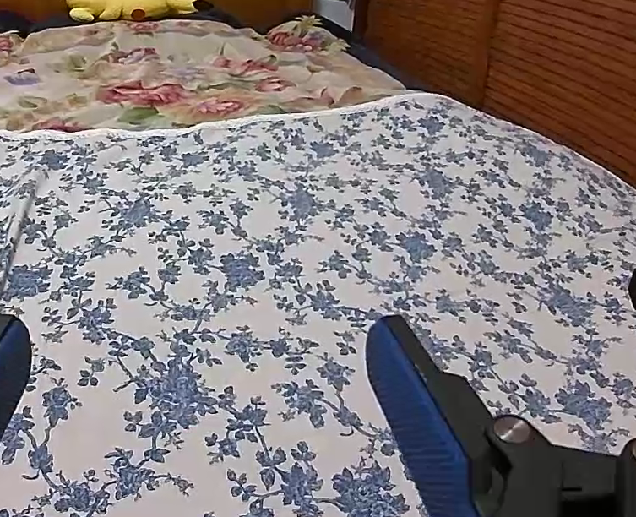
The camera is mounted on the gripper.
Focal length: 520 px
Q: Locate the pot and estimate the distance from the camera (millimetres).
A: no pot in view
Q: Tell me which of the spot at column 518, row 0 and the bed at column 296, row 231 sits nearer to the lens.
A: bed at column 296, row 231
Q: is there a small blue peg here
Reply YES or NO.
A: NO
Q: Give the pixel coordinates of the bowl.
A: bowl not visible
